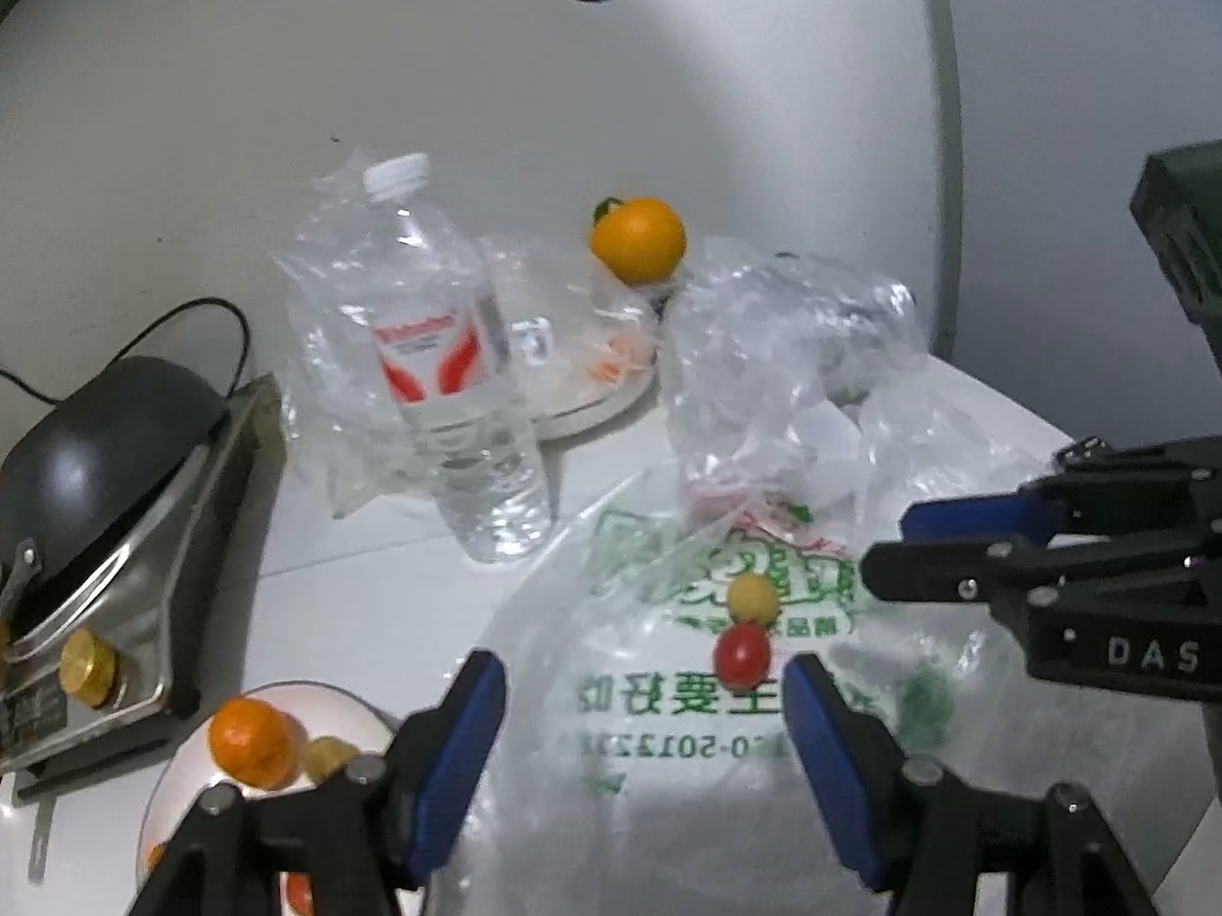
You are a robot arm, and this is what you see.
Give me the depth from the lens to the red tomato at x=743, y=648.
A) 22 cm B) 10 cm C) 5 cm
A

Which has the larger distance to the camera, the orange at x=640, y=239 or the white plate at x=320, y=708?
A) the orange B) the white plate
A

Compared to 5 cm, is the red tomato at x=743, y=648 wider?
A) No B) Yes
A

